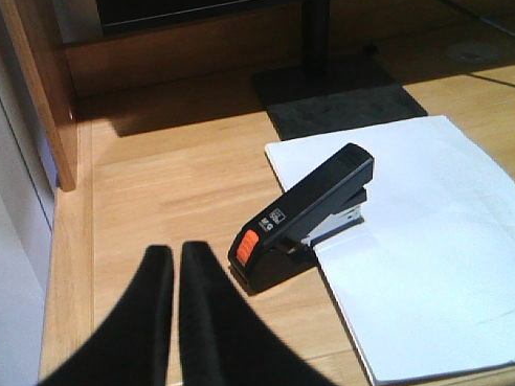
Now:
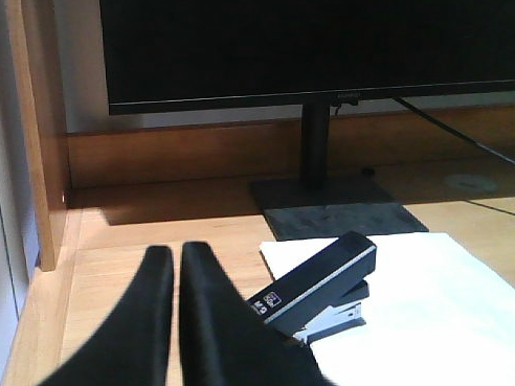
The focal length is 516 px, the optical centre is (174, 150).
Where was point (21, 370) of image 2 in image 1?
[61, 291]
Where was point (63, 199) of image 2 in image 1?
[71, 116]
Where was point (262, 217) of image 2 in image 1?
[265, 113]
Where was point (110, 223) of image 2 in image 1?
[120, 134]
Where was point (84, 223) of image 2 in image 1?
[95, 136]
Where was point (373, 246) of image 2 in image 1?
[370, 158]
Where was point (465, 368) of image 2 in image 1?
[454, 257]
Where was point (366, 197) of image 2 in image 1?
[368, 81]
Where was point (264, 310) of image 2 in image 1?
[270, 226]
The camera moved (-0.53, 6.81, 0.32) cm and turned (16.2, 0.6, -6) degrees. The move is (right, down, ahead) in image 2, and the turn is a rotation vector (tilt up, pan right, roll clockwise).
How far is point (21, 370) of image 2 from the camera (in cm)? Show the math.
Same point in image 1: (61, 291)
Lens distortion: small
Corrected for the turn = (61, 291) rotated by (-16.2, -0.6, 6) degrees = (16, 451)
Disparity in y = 451 − 370 = 81 px
Pixels from centre = 451 − 150 = 301 px
Depth = (focal length × move down − pixels from centre × move ahead) ÷ disparity = (516 × 6.81 − 301 × 0.32) ÷ 81 = (3513.96 − 96.32) ÷ 81 = 3417.64 ÷ 81 = 42.2 cm
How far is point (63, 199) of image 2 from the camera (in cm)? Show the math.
Same point in image 1: (71, 116)
Lens distortion: small
Corrected for the turn = (71, 116) rotated by (-16.2, -0.6, 6) degrees = (60, 252)
Disparity in y = 252 − 199 = 53 px
Pixels from centre = 252 − 150 = 102 px
Depth = (focal length × move down − pixels from centre × move ahead) ÷ disparity = (516 × 6.81 − 102 × 0.32) ÷ 53 = (3513.96 − 32.64) ÷ 53 = 3481.32 ÷ 53 = 65.7 cm
